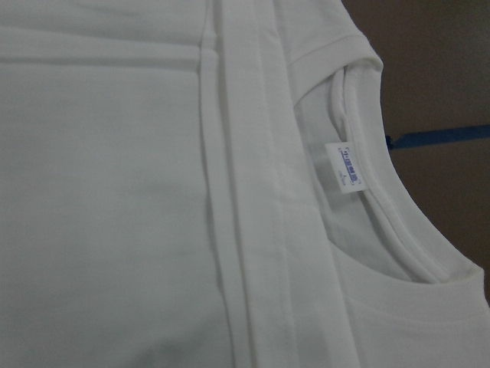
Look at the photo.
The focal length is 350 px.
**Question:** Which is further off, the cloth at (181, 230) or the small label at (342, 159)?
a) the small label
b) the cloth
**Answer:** a

